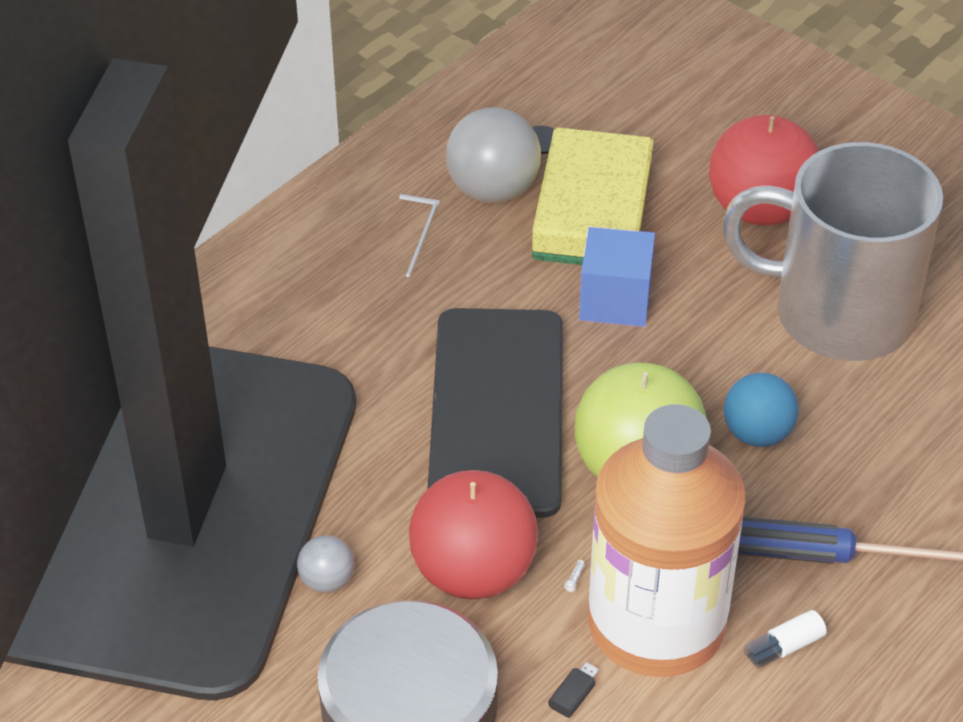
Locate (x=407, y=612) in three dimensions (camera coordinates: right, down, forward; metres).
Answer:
(-0.036, 0.121, 0.984)

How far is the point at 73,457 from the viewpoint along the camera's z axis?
0.922m

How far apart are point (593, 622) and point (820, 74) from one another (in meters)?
0.467

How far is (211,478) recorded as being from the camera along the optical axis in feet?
3.459

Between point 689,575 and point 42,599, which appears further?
point 42,599

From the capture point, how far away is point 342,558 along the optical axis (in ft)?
3.342

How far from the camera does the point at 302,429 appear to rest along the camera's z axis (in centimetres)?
109.6

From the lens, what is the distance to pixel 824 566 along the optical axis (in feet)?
3.431

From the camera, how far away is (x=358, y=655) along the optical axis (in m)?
0.968

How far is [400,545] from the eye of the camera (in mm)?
1056

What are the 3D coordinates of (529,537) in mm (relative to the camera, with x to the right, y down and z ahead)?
(24, 87, 1006)

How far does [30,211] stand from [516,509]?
299 millimetres

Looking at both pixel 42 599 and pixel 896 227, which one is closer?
pixel 42 599

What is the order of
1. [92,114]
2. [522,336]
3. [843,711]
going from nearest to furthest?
[92,114] → [843,711] → [522,336]

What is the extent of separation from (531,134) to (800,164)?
0.158 m

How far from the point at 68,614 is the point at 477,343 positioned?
275mm

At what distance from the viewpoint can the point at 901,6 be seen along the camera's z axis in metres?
2.712
